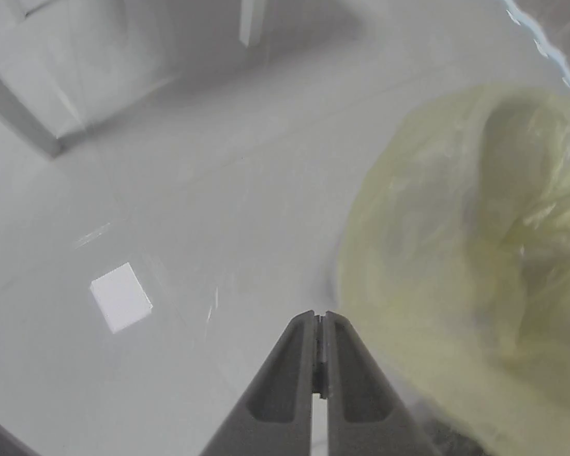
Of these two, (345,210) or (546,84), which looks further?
(546,84)

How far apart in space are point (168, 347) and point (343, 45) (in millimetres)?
522

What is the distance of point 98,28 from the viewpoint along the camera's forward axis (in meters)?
0.325

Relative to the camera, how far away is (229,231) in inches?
12.31

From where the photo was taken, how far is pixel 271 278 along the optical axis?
1.024 ft

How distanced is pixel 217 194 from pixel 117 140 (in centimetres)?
15.5

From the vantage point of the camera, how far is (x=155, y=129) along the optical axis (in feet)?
1.041

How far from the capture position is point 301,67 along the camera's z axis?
372mm

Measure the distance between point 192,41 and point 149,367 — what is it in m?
0.449

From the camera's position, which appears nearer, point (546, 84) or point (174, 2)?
point (174, 2)

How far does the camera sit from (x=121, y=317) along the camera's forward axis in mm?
277

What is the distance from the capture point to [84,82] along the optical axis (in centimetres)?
30.9

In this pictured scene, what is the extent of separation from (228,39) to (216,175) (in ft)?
0.780

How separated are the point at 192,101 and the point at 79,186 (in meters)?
0.183

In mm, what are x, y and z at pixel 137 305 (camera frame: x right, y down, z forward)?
(-163, 89, 283)

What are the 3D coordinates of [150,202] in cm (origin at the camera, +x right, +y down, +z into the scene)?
(-15.9, -2.6, 30.3)

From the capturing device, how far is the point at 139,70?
1.073ft

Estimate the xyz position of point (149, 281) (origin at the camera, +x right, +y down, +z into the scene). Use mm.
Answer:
(-151, 63, 289)

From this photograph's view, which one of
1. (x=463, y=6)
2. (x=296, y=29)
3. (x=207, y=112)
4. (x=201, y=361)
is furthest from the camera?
(x=463, y=6)

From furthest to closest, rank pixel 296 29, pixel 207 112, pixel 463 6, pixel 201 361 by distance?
pixel 463 6
pixel 296 29
pixel 207 112
pixel 201 361

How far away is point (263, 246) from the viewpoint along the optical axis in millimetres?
316

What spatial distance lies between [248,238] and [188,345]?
137mm

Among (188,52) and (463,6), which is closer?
(188,52)
